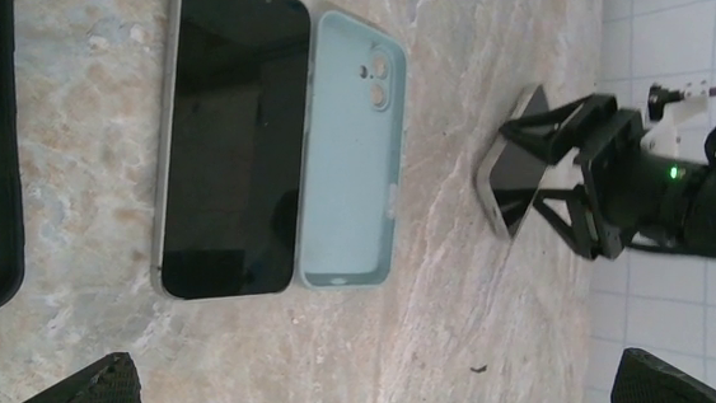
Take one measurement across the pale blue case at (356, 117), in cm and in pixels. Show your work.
True span ≈ 15.5 cm
Opposite edges: (342, 286), (364, 24)
Apparent span = sqrt((364 - 342)^2 + (286 - 24)^2) = 263 px
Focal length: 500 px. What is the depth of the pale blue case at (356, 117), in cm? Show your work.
Depth = focal length * true span / apparent span = 500 * 15.5 / 263 = 29.5 cm
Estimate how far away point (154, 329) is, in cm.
20.6
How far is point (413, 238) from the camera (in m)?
0.340
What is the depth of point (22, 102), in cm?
17.0
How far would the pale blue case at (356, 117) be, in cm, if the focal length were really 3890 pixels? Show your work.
Depth = focal length * true span / apparent span = 3890 * 15.5 / 263 = 229.3 cm
